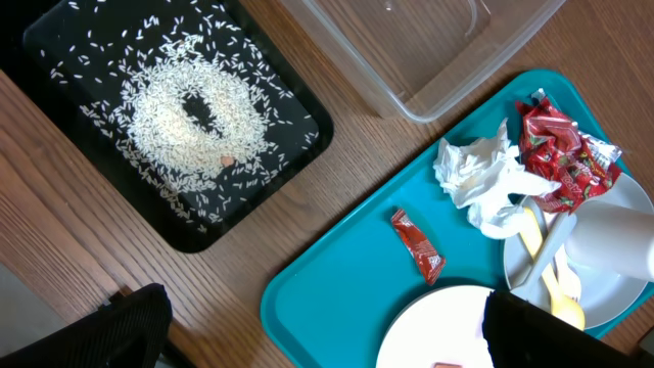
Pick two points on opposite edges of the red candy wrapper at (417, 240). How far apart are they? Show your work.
True span ≈ 8.4 cm
Endpoints: (399, 209), (438, 275)
Span in pixels = √((438 − 399)² + (275 − 209)²) = 77 px
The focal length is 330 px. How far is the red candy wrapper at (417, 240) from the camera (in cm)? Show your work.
Distance = focal length × true span / span in pixels = 330 × 8.4 / 77 = 36.0 cm
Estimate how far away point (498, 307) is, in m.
0.09
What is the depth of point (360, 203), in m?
0.34
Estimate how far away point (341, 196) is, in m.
0.35
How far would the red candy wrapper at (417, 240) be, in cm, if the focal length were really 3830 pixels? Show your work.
Distance = focal length × true span / span in pixels = 3830 × 8.4 / 77 = 417.8 cm
